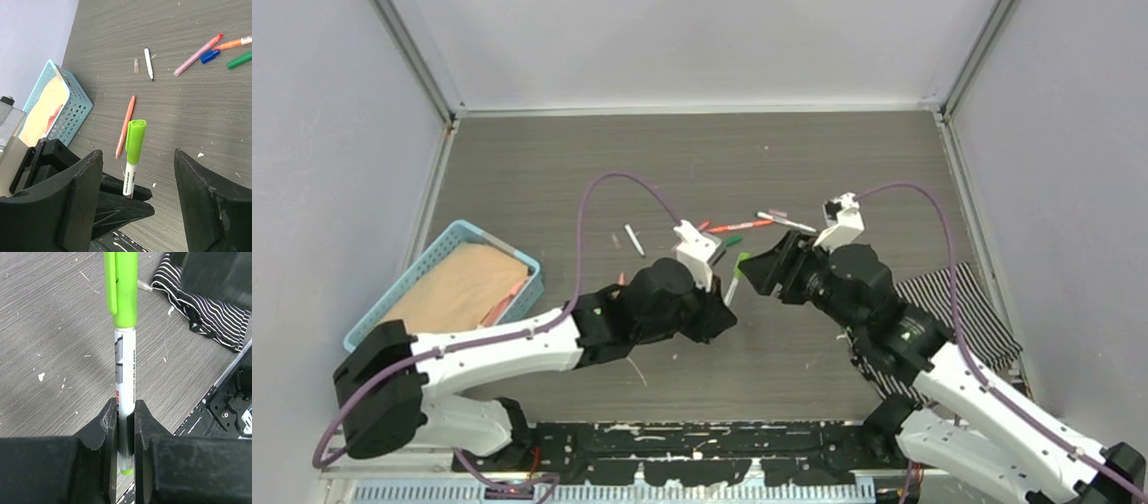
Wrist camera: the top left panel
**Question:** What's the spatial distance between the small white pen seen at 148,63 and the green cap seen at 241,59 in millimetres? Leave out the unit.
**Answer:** 192

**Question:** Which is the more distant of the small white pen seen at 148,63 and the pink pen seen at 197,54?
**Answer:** small white pen

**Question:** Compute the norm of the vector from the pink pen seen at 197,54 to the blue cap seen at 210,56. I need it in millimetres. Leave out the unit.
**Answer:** 28

